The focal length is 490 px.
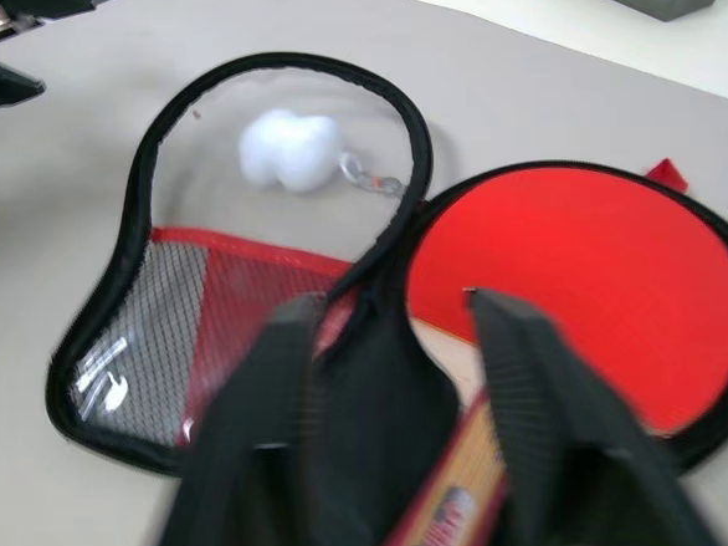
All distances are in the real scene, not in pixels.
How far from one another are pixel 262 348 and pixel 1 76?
0.772 ft

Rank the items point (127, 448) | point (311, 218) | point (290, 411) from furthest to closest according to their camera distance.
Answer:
point (311, 218) > point (127, 448) > point (290, 411)

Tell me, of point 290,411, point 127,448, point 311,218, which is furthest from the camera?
point 311,218

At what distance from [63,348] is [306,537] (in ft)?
0.732

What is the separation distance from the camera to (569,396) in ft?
0.219

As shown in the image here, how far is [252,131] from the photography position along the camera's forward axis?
0.315 metres

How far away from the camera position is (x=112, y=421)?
22.0 cm

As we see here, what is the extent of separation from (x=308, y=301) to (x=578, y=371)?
0.044 meters

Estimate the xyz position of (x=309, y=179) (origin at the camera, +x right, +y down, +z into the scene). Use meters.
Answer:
(-0.034, -0.058, 0.306)

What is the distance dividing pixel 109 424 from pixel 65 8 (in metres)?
0.226

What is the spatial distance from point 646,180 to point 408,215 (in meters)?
0.138

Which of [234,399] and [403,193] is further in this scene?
[403,193]

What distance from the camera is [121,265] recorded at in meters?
0.255

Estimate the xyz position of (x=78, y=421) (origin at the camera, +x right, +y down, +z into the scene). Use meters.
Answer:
(-0.130, 0.068, 0.218)

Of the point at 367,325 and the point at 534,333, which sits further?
the point at 367,325

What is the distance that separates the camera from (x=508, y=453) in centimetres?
7.6

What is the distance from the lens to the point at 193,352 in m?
0.241

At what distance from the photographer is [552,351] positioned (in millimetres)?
74

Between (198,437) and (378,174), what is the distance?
266mm

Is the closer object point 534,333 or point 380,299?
point 534,333

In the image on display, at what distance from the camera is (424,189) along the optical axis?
28.2cm

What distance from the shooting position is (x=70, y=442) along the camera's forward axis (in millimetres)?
219

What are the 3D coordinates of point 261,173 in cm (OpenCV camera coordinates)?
(-6.6, -6.4, 31.1)
